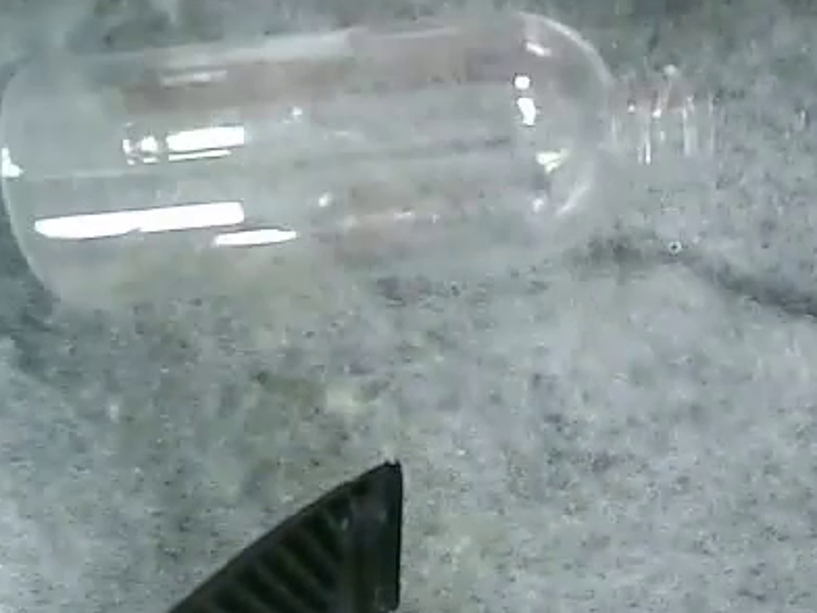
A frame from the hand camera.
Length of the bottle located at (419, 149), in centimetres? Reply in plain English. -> A ruler laid along the bottle located at (419, 149) would read about 13.8 centimetres.
